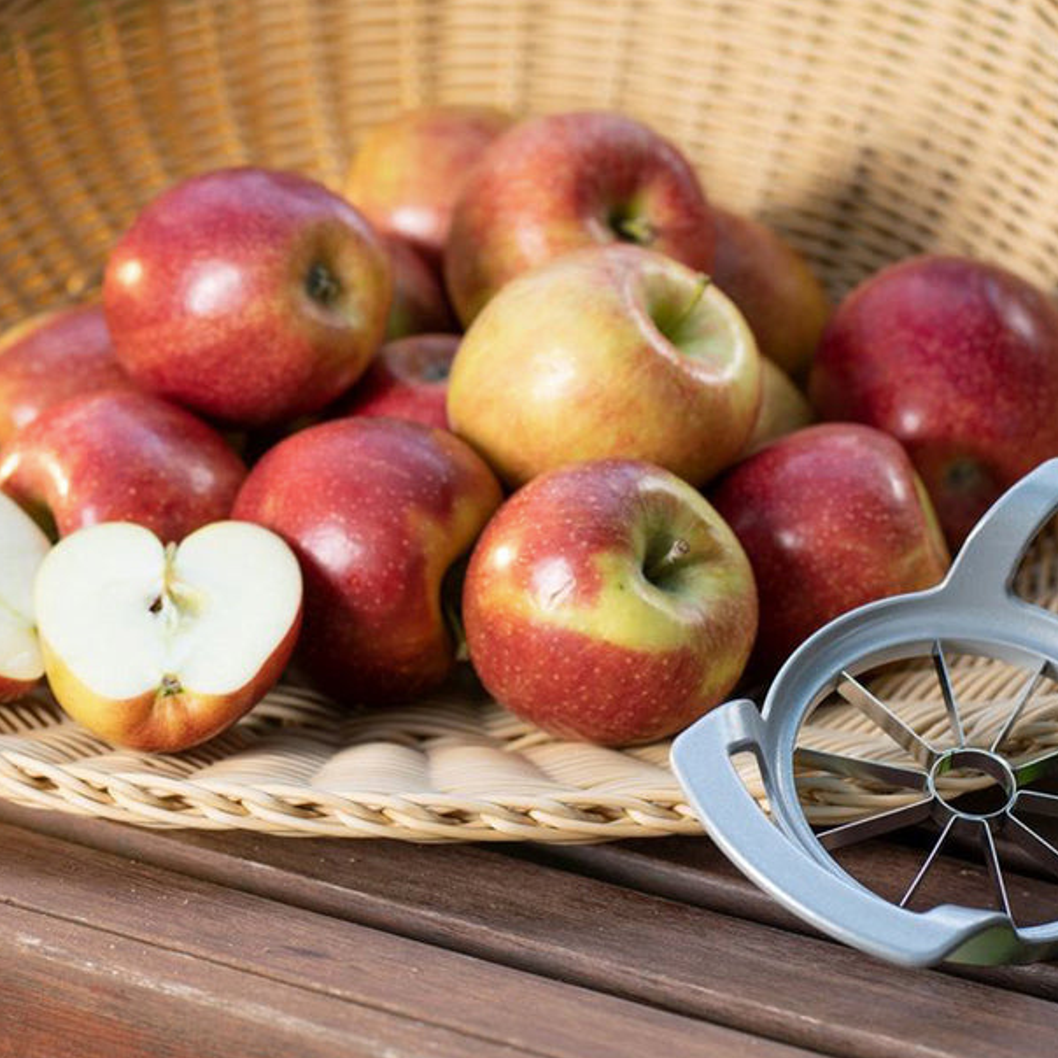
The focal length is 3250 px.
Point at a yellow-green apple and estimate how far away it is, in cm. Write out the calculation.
Pixel: (608, 368)
Edge pixels: (454, 375), (755, 361)
Apparent size = √((755 - 454)² + (375 - 361)²) = 301 px
Physical size ≈ 8.1 cm
Distance = focal length · physical size / apparent size = 3250 · 8.1 / 301 = 87.5 cm
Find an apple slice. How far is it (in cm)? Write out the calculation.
Pixel: (165, 627)
Edge pixels: (42, 652), (302, 603)
Apparent size = √((302 - 42)² + (652 - 603)²) = 265 px
Physical size ≈ 6.6 cm
Distance = focal length · physical size / apparent size = 3250 · 6.6 / 265 = 80.9 cm
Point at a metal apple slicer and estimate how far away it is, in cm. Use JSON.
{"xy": [981, 747], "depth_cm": 78.5}
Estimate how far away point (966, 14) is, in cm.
100.9
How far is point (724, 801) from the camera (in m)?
0.719
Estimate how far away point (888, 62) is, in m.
1.027
